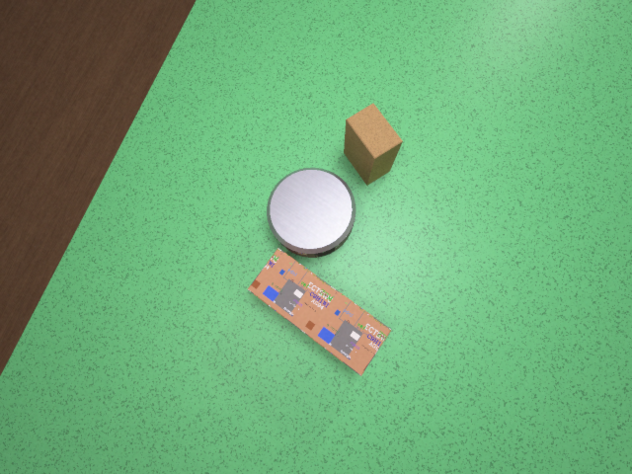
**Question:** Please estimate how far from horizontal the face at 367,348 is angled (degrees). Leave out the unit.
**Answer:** 0

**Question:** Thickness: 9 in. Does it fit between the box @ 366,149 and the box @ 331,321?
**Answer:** no

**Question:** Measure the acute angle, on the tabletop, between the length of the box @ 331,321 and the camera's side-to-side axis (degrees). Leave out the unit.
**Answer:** 36

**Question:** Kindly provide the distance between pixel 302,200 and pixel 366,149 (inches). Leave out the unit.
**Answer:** 3

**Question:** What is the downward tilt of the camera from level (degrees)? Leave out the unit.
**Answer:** 78

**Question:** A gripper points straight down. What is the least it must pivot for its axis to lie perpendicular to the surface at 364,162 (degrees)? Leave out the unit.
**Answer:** 90

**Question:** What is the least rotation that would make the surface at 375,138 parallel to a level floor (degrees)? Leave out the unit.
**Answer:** 0

